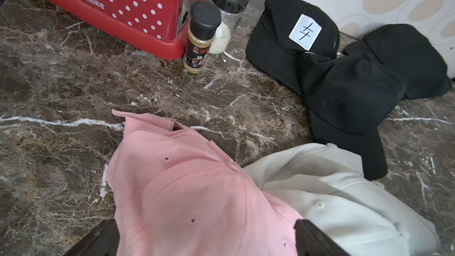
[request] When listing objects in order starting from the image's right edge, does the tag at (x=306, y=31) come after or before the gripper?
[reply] Before
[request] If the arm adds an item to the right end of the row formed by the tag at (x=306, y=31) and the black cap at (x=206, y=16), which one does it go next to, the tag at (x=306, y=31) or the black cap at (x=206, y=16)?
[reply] The tag
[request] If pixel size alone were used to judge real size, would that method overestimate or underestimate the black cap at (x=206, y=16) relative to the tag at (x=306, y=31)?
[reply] Overestimate
